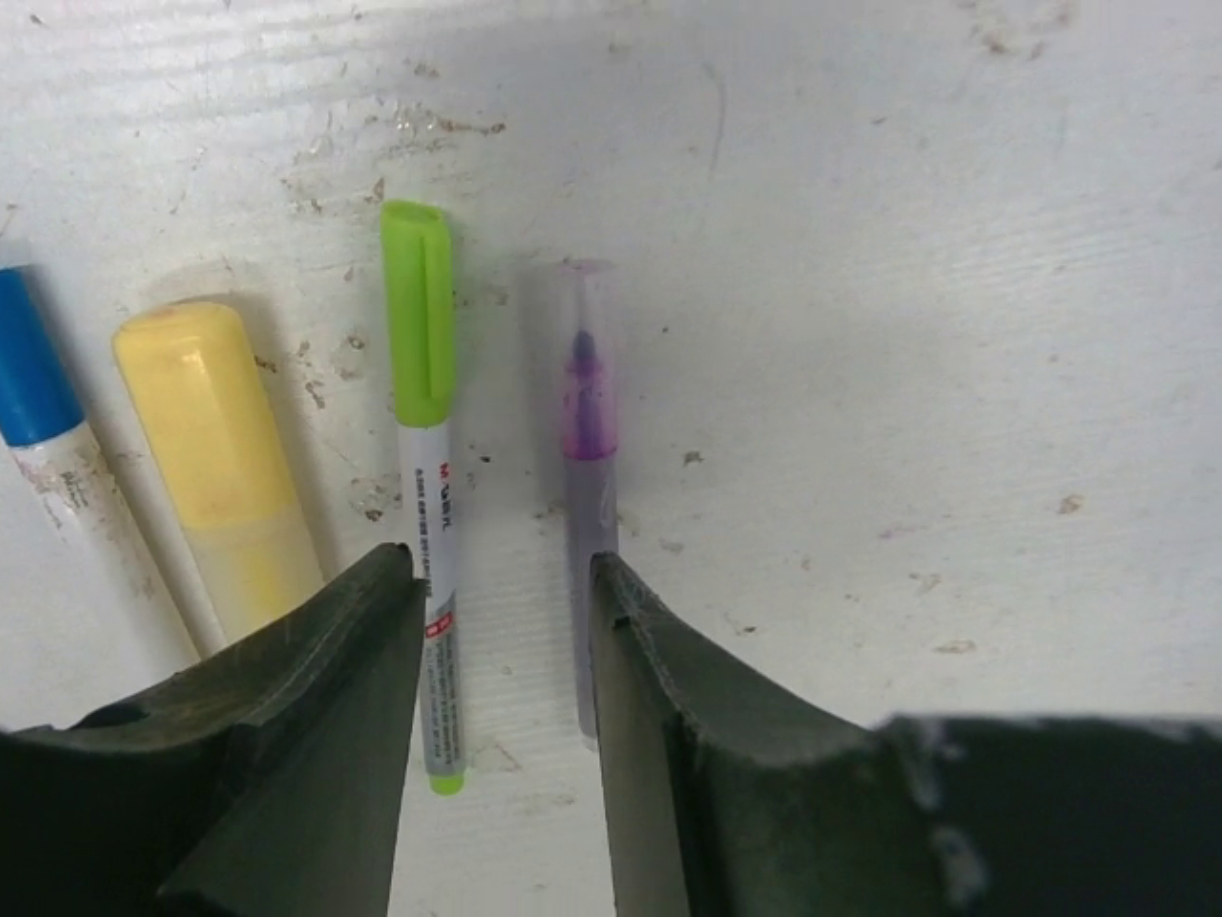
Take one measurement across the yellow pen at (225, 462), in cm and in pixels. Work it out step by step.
Physical size: about 2.3 cm
Opposite edges: (167, 486), (279, 442)
Apparent size = sqrt((279 - 167)^2 + (486 - 442)^2) = 120 px
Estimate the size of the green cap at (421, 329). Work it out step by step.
Physical size: about 4.2 cm
Opposite edges: (412, 203), (428, 426)
Apparent size = sqrt((428 - 412)^2 + (426 - 203)^2) = 224 px
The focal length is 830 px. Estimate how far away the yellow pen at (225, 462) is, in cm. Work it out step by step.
Depth = focal length * physical size / apparent size = 830 * 2.3 / 120 = 15.9 cm
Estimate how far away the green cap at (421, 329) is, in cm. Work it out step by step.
Depth = focal length * physical size / apparent size = 830 * 4.2 / 224 = 15.6 cm
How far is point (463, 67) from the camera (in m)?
0.147
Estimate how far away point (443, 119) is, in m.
0.150
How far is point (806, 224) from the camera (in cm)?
16.3
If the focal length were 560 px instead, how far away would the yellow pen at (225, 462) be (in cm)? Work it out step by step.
Depth = focal length * physical size / apparent size = 560 * 2.3 / 120 = 10.7 cm
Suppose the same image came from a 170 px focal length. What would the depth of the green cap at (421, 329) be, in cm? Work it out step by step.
Depth = focal length * physical size / apparent size = 170 * 4.2 / 224 = 3.2 cm
